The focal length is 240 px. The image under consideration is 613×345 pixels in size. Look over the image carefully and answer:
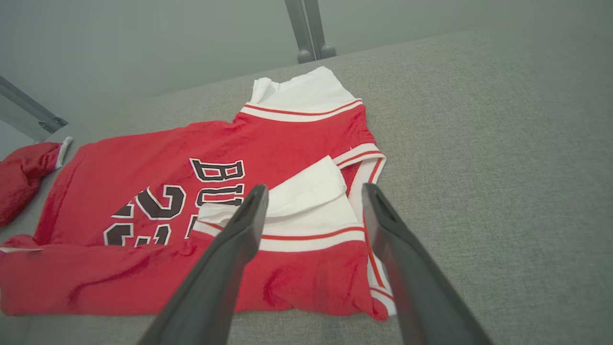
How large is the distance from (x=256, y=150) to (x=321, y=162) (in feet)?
0.287

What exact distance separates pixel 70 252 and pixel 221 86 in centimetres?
31.4

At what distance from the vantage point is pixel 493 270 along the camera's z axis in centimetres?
17.5

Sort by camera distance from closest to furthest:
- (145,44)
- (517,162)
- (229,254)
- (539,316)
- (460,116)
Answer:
(229,254) → (539,316) → (517,162) → (460,116) → (145,44)

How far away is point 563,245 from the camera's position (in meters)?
0.171

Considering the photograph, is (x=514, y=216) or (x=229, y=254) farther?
(x=514, y=216)

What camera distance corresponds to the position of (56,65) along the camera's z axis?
2.260ft

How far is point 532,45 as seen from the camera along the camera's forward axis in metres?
0.300

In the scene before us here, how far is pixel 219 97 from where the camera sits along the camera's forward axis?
390mm

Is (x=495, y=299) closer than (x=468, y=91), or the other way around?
(x=495, y=299)

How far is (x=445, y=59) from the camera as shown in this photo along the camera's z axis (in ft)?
1.043

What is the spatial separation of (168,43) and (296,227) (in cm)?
69.9

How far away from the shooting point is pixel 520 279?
0.551 feet

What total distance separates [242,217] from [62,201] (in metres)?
0.371

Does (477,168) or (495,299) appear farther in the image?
(477,168)

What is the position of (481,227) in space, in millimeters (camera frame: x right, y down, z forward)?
(145, 47, 191)

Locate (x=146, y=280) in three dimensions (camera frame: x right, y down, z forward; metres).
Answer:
(-0.153, 0.105, 0.222)

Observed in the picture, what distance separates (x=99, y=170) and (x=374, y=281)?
38.4cm

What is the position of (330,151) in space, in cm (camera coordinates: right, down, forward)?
(2.7, -2.1, 25.3)

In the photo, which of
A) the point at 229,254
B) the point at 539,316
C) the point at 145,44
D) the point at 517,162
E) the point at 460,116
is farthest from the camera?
the point at 145,44

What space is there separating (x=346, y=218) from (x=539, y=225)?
0.506 feet

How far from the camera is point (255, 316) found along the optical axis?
0.643 ft

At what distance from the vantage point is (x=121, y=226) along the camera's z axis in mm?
253
